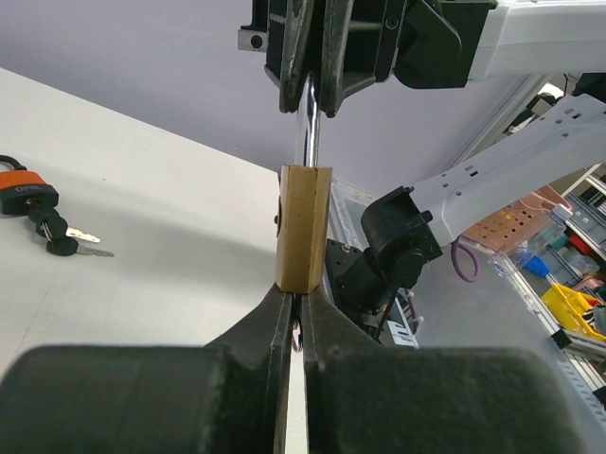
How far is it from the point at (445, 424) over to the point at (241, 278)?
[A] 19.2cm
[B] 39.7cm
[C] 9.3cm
B

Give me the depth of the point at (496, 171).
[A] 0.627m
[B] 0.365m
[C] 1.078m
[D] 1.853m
B

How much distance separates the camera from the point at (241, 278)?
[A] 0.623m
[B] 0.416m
B

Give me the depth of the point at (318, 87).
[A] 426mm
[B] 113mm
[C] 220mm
B

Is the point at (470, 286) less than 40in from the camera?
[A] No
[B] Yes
B

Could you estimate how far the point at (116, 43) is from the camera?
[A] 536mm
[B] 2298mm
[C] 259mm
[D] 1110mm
A

